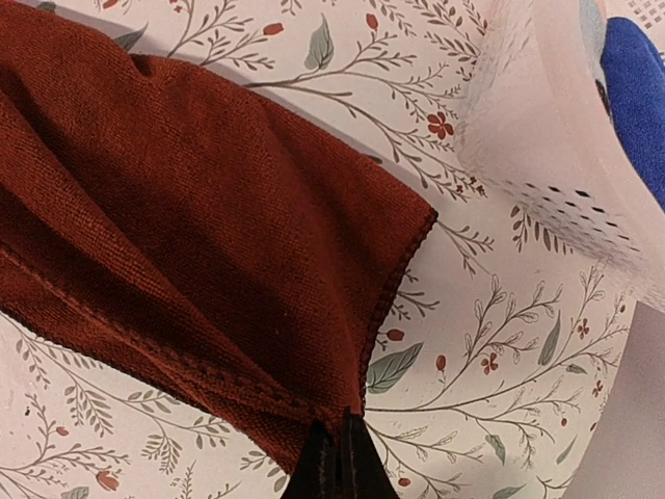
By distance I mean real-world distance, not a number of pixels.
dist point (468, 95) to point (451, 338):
4.8 inches.
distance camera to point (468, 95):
6.3 inches.
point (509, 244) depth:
6.8 inches.
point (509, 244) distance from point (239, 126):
5.7 inches.
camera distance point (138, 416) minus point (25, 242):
1.2 inches.
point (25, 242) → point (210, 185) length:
3.0 inches.
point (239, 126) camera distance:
5.0 inches.
